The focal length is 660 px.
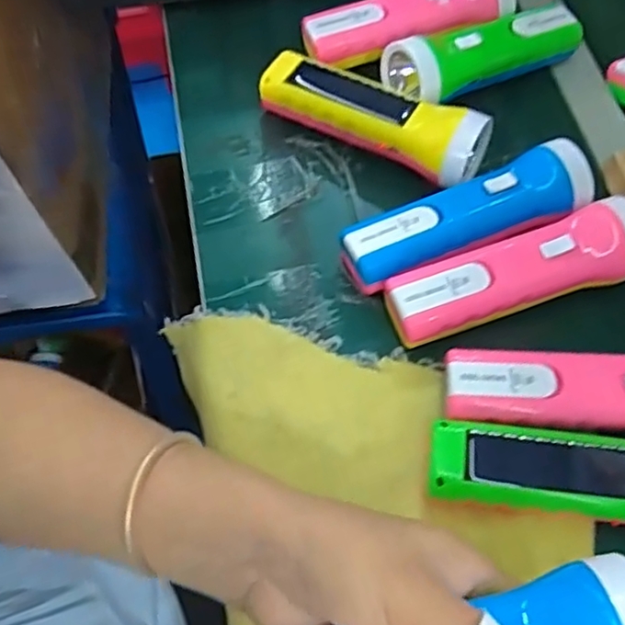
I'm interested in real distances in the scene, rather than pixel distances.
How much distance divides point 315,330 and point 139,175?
2.264 feet

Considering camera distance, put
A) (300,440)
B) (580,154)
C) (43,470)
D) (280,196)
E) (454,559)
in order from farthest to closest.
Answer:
1. (280,196)
2. (580,154)
3. (300,440)
4. (43,470)
5. (454,559)

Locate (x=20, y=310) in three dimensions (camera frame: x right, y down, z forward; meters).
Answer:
(-0.251, -0.002, 0.595)

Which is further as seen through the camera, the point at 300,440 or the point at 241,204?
the point at 241,204

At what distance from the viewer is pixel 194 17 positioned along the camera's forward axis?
54.4cm

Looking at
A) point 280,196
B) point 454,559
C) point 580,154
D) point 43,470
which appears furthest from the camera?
point 280,196

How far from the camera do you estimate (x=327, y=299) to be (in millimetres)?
420

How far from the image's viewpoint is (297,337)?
1.330 ft

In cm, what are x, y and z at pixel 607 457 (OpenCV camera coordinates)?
(15.4, 7.6, 33.2)

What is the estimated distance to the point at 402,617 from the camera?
0.708ft

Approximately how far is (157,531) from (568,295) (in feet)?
0.93

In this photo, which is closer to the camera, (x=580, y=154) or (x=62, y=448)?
(x=62, y=448)

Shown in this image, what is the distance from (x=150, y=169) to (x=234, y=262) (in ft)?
2.25

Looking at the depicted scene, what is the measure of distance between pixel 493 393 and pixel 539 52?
0.29 meters

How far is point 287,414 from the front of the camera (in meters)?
0.38

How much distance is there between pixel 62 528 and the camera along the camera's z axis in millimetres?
306

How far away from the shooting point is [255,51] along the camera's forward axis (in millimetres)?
523

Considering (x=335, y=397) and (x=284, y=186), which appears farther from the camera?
(x=284, y=186)

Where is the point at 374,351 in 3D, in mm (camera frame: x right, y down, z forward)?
(38, 24, 399)

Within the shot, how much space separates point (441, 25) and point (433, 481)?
1.151 ft

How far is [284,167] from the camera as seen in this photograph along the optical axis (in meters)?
0.47

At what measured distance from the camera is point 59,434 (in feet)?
1.02

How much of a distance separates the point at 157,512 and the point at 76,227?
33.7cm
